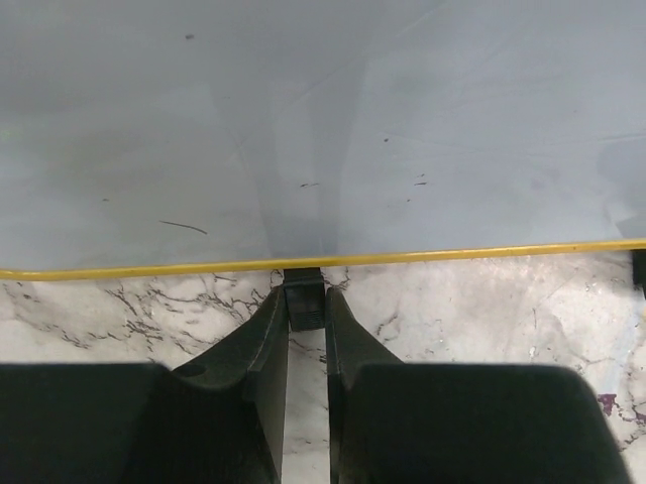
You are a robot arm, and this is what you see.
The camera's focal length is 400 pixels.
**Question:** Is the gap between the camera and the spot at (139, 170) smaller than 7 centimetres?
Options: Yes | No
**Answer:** No

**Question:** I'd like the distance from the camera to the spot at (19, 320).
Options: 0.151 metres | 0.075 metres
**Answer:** 0.151 metres

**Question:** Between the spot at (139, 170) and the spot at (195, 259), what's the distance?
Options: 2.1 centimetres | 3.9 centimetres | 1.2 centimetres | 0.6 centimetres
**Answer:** 3.9 centimetres

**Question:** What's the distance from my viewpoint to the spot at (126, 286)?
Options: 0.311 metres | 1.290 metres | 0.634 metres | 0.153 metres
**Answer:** 0.153 metres

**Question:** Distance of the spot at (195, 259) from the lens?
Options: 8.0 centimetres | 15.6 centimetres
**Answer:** 15.6 centimetres

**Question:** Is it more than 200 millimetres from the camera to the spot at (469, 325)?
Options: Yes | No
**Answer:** No

